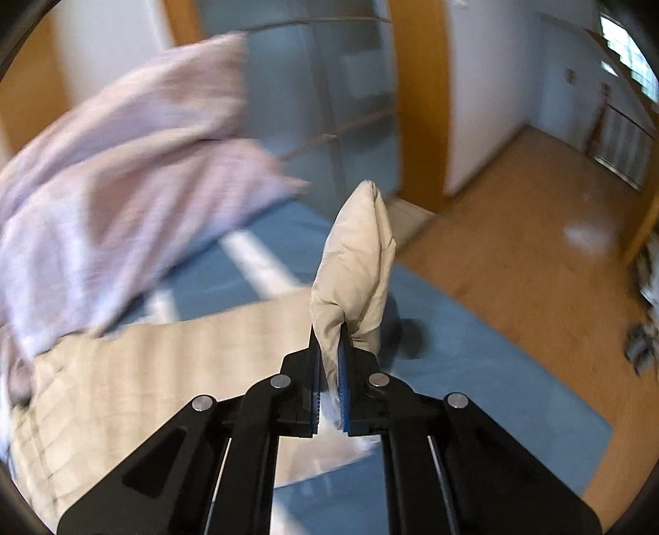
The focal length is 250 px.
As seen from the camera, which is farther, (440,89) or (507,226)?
(507,226)

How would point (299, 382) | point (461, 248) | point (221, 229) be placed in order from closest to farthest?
point (299, 382)
point (221, 229)
point (461, 248)

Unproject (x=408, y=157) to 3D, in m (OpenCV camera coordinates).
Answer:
(0.451, -0.628, 1.302)

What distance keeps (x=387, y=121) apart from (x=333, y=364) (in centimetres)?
139.1

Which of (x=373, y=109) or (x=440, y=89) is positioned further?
(x=373, y=109)

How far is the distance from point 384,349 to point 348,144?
45.17 inches

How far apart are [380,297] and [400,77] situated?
1.28 metres

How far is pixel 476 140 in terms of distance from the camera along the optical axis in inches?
49.37

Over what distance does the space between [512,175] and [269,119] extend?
195.3 cm

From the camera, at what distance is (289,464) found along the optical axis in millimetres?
136

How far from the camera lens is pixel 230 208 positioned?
0.32m

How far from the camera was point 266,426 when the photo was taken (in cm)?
5.6

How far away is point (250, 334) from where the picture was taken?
0.21m

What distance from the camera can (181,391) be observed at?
176 mm

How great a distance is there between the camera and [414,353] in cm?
18.9

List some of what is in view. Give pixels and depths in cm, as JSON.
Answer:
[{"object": "wooden floor", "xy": [514, 230], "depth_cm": 125.4}]

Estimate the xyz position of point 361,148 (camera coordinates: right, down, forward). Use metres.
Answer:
(0.166, -0.607, 1.196)

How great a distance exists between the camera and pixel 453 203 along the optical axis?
4.898 ft
